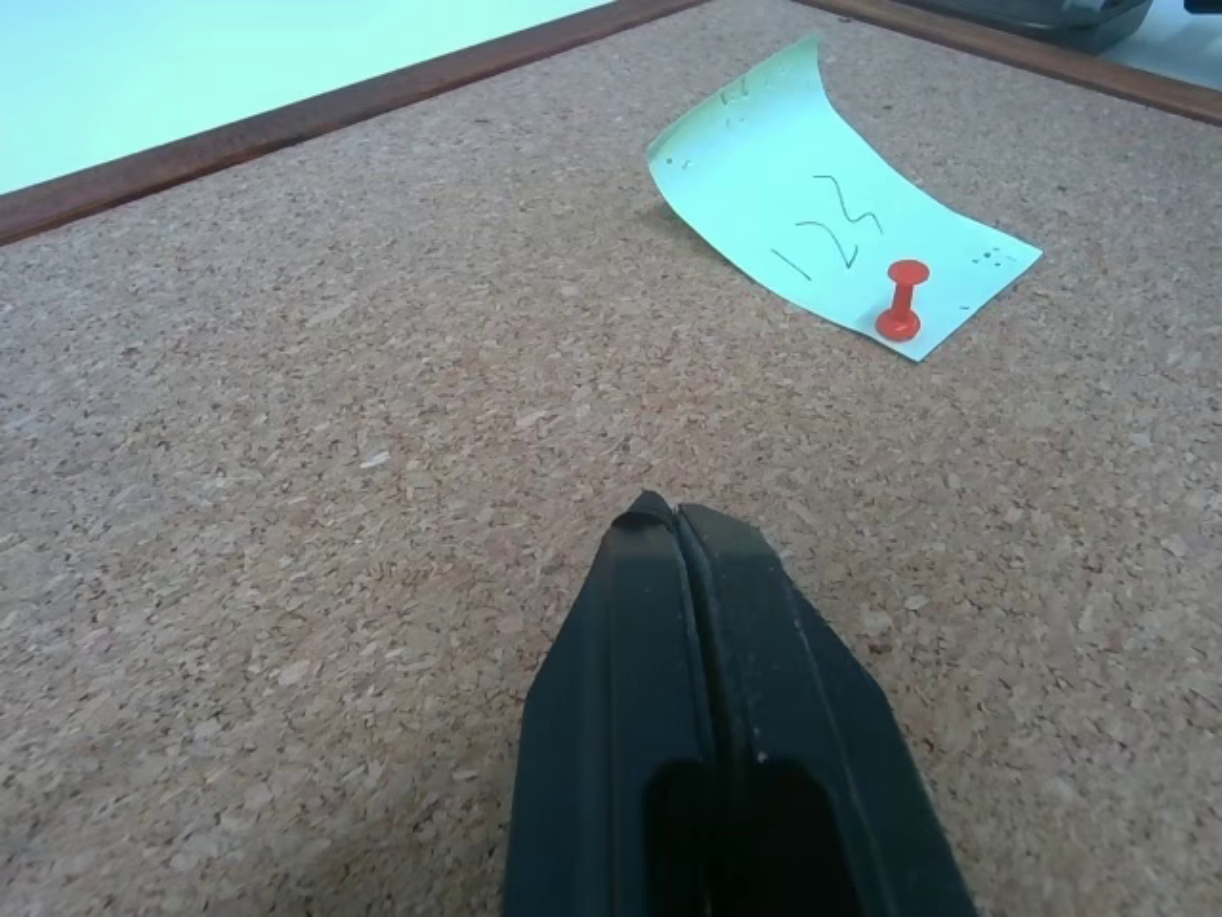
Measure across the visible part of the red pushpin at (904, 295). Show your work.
True size ≈ 1.5 cm
Edge pixels: (893, 341), (913, 260)
Size in the image = √((913 − 893)² + (341 − 260)²) = 83 px
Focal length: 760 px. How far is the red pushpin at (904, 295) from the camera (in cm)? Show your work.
Distance from the camera = focal length × true size ÷ size in the image = 760 × 1.5 ÷ 83 = 13.7 cm
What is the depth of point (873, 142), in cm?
19.3
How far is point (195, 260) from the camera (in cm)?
15.4
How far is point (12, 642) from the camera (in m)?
0.10
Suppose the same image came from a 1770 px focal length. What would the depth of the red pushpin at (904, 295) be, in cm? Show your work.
Distance from the camera = focal length × true size ÷ size in the image = 1770 × 1.5 ÷ 83 = 32.0 cm
